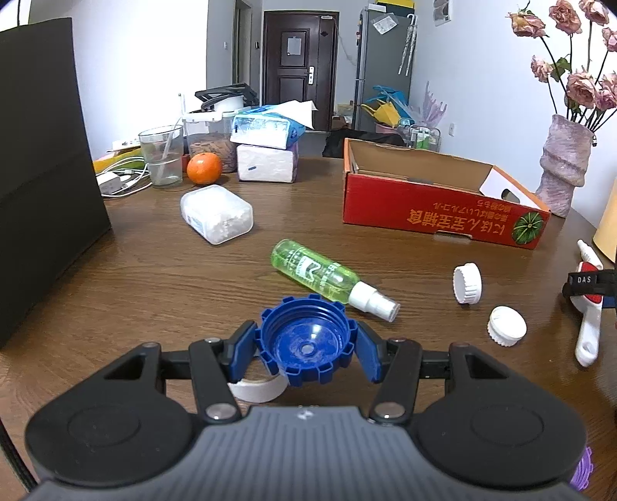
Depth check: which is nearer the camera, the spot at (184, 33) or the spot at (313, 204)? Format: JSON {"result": "spot at (313, 204)"}
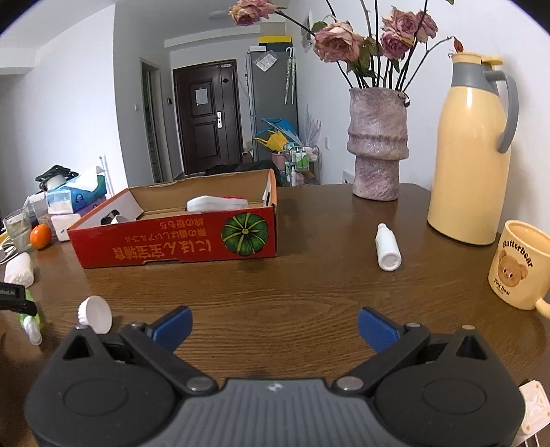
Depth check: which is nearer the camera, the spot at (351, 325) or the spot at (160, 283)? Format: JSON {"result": "spot at (351, 325)"}
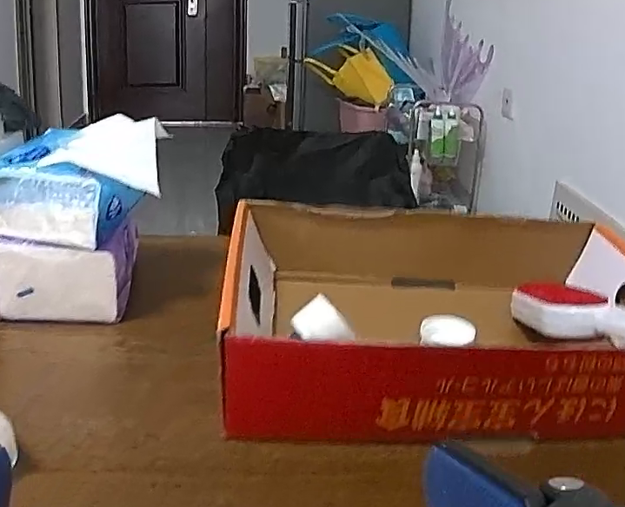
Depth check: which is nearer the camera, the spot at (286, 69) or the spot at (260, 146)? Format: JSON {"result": "spot at (260, 146)"}
